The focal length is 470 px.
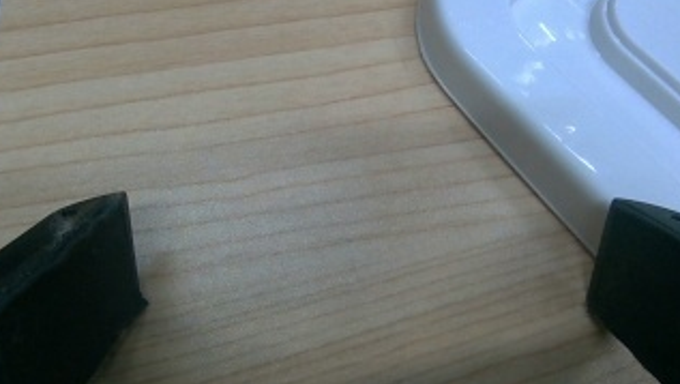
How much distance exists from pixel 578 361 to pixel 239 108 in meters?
0.095

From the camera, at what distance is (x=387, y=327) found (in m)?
0.097

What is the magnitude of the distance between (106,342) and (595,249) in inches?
3.92

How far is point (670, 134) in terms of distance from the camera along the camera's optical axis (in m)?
0.115

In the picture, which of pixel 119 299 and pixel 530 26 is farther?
pixel 530 26

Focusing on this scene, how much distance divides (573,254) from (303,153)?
0.216 ft

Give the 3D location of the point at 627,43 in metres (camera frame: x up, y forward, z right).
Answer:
(0.038, 0.122, 0.073)

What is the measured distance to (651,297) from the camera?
0.228ft

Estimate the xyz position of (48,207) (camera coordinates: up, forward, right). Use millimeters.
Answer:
(-3, 105, -68)

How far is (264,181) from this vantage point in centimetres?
11.0

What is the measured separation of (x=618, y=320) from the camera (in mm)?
77

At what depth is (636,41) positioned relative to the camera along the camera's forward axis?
121 mm

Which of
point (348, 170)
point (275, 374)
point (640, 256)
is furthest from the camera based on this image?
point (348, 170)

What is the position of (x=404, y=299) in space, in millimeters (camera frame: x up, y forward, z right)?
(-23, 100, 14)

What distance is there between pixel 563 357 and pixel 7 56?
0.155 metres

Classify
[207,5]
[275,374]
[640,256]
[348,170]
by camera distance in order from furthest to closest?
[207,5], [348,170], [275,374], [640,256]

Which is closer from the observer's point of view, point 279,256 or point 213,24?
point 279,256

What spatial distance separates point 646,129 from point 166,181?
11.5 centimetres

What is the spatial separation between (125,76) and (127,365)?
0.073 metres

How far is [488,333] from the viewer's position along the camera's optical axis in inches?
3.83

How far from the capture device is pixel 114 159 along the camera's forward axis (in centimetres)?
11.1

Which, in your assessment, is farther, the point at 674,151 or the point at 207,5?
the point at 207,5

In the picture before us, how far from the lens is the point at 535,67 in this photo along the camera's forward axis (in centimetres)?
11.0
